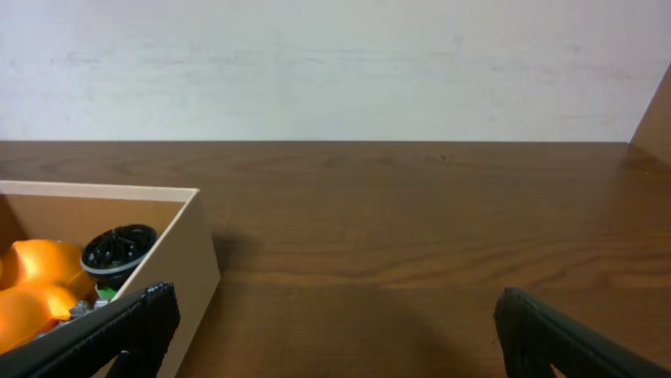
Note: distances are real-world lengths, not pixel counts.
dist point x=490, y=336 to point x=59, y=169: 24.4 in
camera-to-point x=501, y=200 distance: 17.6 in
farther of point x=263, y=259 and point x=65, y=21: point x=65, y=21
camera-to-point x=215, y=218 distance: 16.2 in
sensor-to-point x=59, y=169 distance: 20.5 in
front-most of point x=22, y=320, point x=490, y=336: point x=22, y=320
